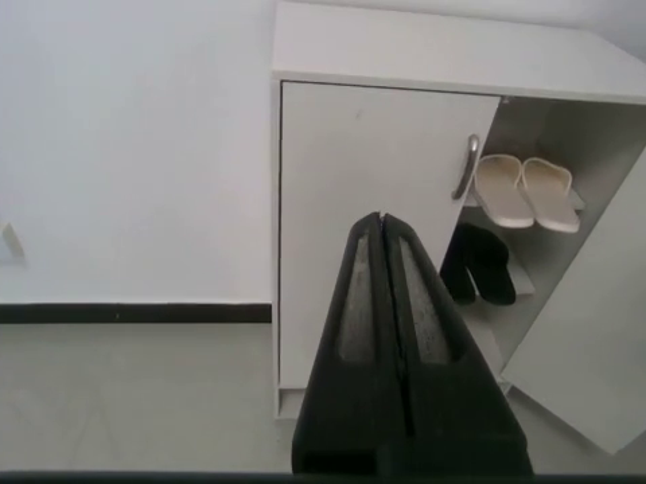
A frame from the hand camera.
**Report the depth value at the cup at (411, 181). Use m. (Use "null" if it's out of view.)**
null

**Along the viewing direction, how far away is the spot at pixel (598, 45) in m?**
0.591 m

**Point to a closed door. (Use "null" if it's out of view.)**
(334, 182)

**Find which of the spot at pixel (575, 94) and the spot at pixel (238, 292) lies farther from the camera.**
the spot at pixel (238, 292)

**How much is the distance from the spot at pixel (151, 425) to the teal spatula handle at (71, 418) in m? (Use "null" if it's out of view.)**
null

